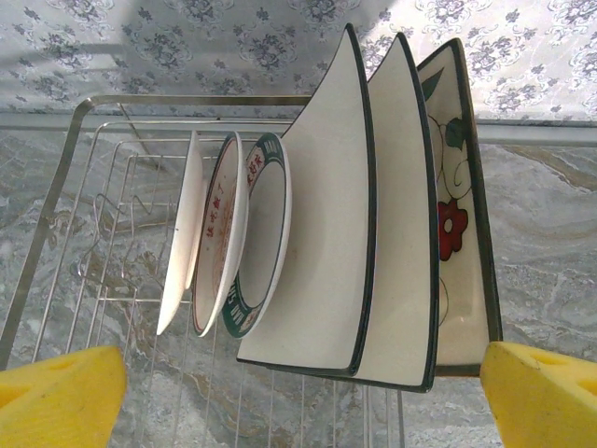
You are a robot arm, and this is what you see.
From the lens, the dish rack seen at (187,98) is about 35.5 centimeters away.
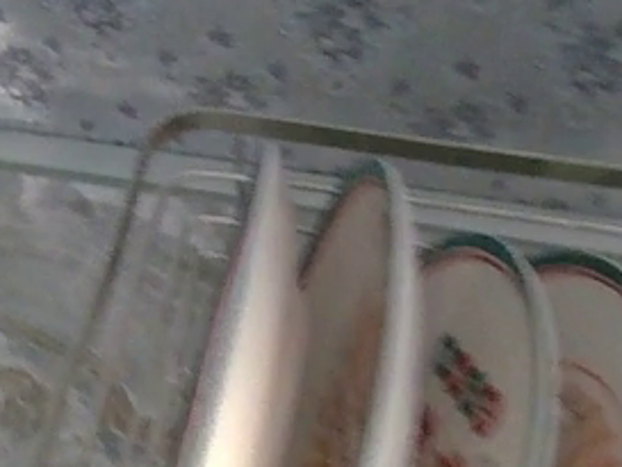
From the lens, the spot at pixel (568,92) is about 42.7 centimeters away.
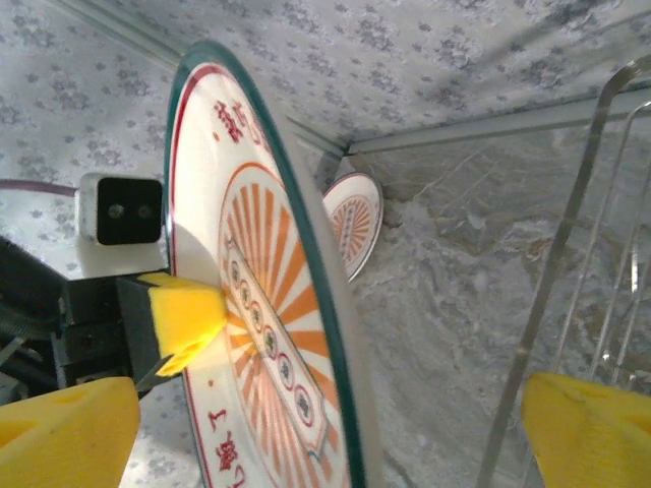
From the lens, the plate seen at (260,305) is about 14.2 centimeters away.
